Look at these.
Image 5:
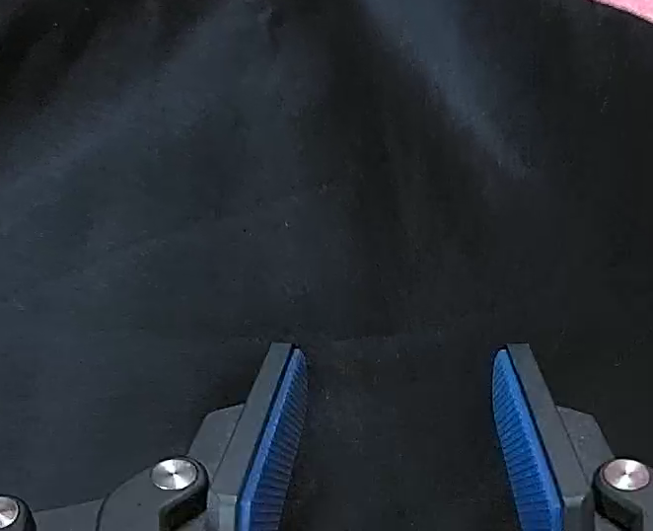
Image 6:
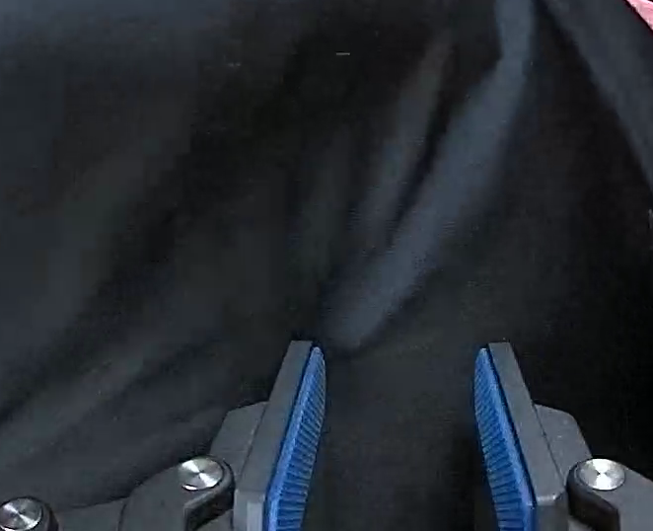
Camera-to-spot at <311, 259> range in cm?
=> 13.0 centimetres
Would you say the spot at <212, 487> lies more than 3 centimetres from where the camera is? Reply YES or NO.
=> YES
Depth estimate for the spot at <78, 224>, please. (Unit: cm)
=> 10.9 centimetres
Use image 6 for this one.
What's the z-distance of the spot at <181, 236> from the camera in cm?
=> 11.8 centimetres
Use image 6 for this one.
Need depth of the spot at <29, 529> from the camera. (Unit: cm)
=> 7.1 centimetres
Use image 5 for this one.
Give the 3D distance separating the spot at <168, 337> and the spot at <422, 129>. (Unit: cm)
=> 8.8 centimetres
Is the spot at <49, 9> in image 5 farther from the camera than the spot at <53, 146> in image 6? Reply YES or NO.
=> YES
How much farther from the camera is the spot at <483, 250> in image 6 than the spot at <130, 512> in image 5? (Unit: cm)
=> 7.1 centimetres
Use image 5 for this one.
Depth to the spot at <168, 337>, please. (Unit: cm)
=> 13.4 centimetres
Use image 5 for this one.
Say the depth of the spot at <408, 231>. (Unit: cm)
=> 15.7 centimetres
